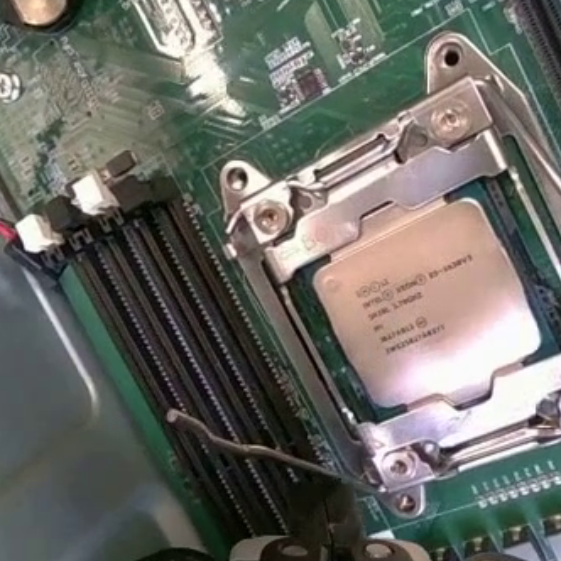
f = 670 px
Does the cpu located at [445, 321] fit in 20 millimeters of space side to side?
Nope.
What's the spatial distance between the green motherboard located at [117, 87] and the cpu located at [445, 321] in millimetres? Number only.
101
How far away from the viewer does the green motherboard located at [117, 87] sit in millimetres? Number only.
170
